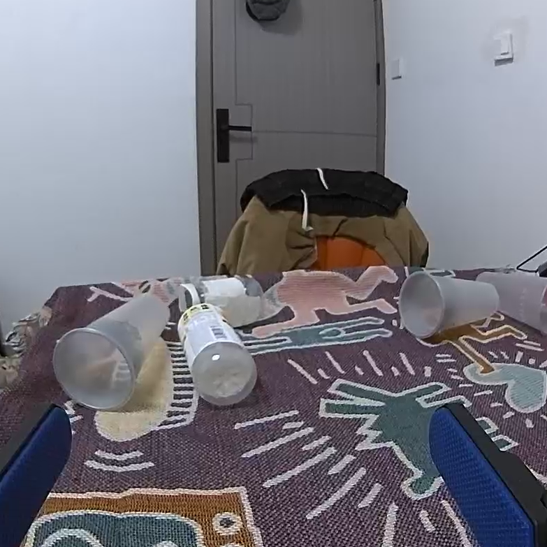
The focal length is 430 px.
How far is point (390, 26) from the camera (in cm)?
169.7
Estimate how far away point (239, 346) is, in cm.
41.5
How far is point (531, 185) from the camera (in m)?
1.056
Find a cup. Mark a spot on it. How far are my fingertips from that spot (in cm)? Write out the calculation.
Where the fingertips would meet: pixel (247, 391), depth ≈ 13.1 cm
Cup: pixel (98, 360), depth ≈ 38.5 cm
Ahead = object depth - fingertip depth = 38.5 - 13.1 = 25.4 cm
Right of the fingertips ≈ -14.1 cm
Down from the fingertips ≈ 4.1 cm
Distance = sqrt(ahead^2 + right^2 + down^2) = sqrt(25.4^2 + (-14.1)^2 + 4.1^2) = 29.3 cm
